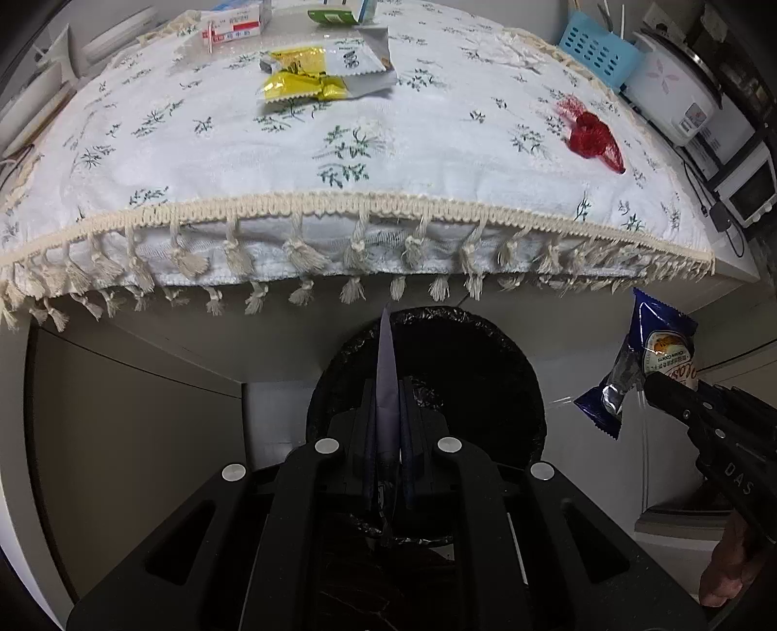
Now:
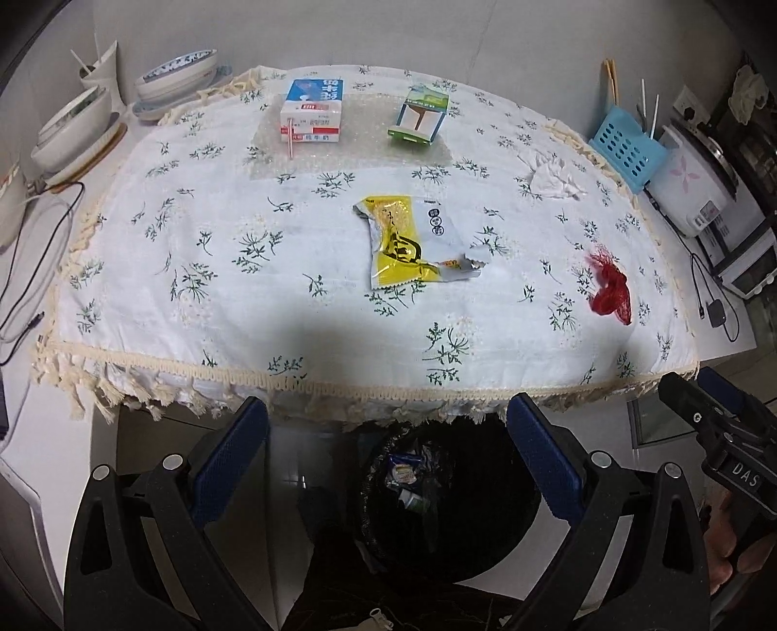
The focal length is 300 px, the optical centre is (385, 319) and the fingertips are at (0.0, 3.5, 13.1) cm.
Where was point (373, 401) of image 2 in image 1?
[249, 229]
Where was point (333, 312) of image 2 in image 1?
[214, 139]
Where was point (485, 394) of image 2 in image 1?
[420, 205]
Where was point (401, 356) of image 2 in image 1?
[284, 158]
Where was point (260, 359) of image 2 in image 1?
[124, 199]
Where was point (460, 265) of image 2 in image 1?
[373, 72]
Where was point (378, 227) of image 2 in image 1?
[280, 67]
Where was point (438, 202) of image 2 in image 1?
[356, 48]
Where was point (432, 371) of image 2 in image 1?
[326, 167]
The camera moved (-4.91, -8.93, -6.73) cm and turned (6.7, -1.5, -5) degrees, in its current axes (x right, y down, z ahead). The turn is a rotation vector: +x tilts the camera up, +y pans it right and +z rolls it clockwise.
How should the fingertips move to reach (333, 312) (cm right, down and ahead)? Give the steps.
Match in image 1: (214, 139)
Lens distortion: too large to triangulate
Depth ~ 20.7 cm
Right of the camera = (x - centre x) * depth / focal length = (333 - 385) * 20.7 / 300 = -3.6 cm
Down from the camera = (y - centre y) * depth / focal length = (312 - 319) * 20.7 / 300 = -0.5 cm
Offset = (right, down, depth) - fingertips = (-3.6, -0.5, 20.7) - (0.0, 3.5, 13.1) = (-3.6, -4.0, 7.6) cm
Would the fingertips close on that exact spot? no
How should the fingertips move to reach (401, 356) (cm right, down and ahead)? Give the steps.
Match in image 1: (284, 158)
Lens distortion: too large to triangulate
Depth ~ 20.0 cm
Right of the camera = (x - centre x) * depth / focal length = (401 - 385) * 20.0 / 300 = 1.1 cm
Down from the camera = (y - centre y) * depth / focal length = (356 - 319) * 20.0 / 300 = 2.5 cm
Offset = (right, down, depth) - fingertips = (1.1, 2.5, 20.0) - (0.0, 3.5, 13.1) = (1.1, -1.0, 6.9) cm
Would the fingertips close on that exact spot? no
